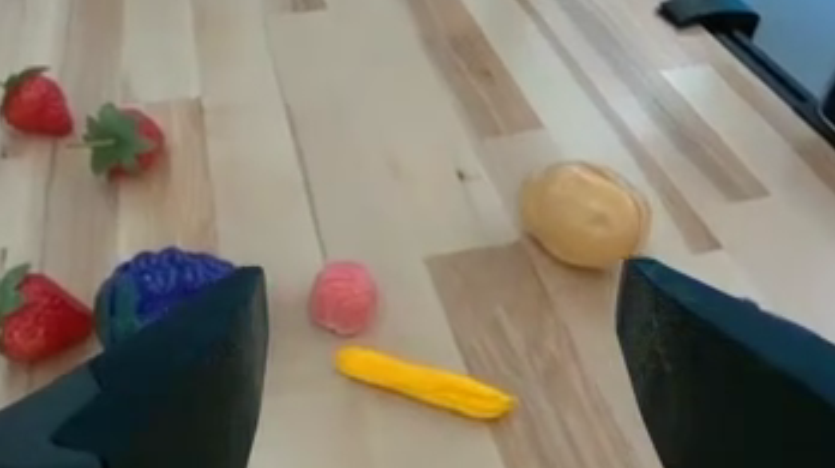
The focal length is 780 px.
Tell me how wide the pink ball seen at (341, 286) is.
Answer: Approx. 2.7 centimetres.
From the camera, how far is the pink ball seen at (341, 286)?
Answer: Approx. 30.7 centimetres.
